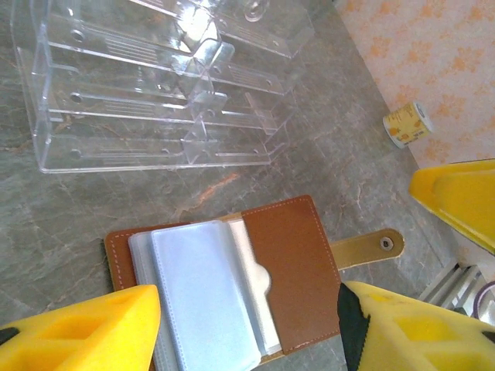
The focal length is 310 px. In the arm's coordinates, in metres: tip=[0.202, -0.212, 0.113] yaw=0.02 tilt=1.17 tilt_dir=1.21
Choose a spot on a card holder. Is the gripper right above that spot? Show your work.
Card holder: pixel (298, 270)
Where the gripper would land: (121, 332)
Offset right in the image ≈ 0.101 m
Offset up in the image ≈ 0.044 m
Image right, in the arm's axes = (cos(yaw), sin(yaw)) = (cos(0.02), sin(0.02)) = (1.000, 0.020)
Image up, in the arm's axes = (-sin(yaw), cos(yaw)) = (-0.020, 1.000)
Move = offset right × image right + offset up × image up = 0.101 × (1.000, 0.020) + 0.044 × (-0.020, 1.000) = (0.100, 0.046) m
Goal = tip + move = (0.202, -0.212) + (0.100, 0.046) = (0.302, -0.166) m
Length of the move = √(0.100² + 0.046²) = 0.110 m
Lined up (within 0.02 m)? 0.110 ≥ 0.02, so no
